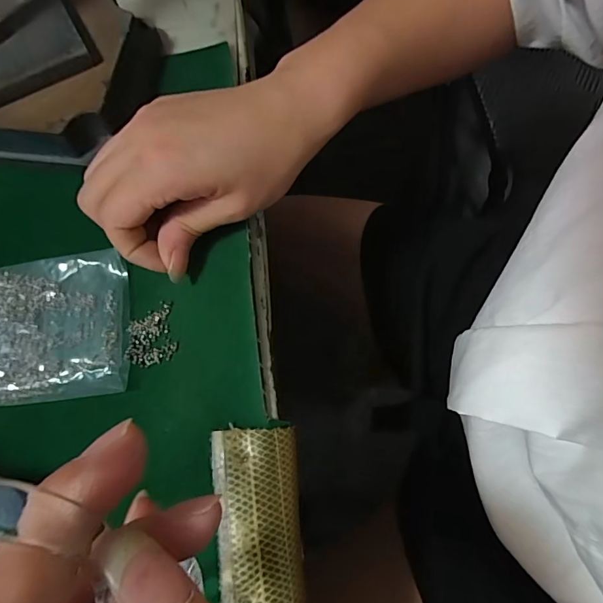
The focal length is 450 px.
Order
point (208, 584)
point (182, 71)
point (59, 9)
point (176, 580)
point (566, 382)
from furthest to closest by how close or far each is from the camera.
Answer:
point (182, 71) → point (59, 9) → point (208, 584) → point (566, 382) → point (176, 580)

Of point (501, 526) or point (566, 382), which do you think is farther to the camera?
point (501, 526)

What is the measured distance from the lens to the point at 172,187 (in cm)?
21.2

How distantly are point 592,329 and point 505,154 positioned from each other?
2.192ft

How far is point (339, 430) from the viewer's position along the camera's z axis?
0.955m

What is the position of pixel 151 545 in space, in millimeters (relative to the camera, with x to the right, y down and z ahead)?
(-34, 55, 102)

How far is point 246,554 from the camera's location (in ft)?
0.678

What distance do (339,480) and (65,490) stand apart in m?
0.877

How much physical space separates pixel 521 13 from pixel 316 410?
811 millimetres

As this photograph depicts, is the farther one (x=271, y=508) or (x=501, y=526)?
(x=501, y=526)

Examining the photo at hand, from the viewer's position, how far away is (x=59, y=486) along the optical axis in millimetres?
93

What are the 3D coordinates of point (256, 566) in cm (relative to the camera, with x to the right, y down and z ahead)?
(-2.0, 12.3, 20.6)

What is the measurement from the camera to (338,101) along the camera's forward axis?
0.233 m

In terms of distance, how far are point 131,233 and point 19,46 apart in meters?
0.136

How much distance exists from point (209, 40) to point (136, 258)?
172mm

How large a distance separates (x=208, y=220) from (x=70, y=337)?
3.93 inches

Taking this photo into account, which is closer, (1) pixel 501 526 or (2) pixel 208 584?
(2) pixel 208 584

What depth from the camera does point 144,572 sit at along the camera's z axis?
96mm

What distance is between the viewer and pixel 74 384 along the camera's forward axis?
230 mm

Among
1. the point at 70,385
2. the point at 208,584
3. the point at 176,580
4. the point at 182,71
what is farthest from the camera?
the point at 182,71

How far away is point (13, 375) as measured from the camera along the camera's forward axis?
0.781ft

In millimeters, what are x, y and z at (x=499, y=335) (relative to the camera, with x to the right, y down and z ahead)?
(92, 16, 204)

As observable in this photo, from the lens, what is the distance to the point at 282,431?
9.00 inches
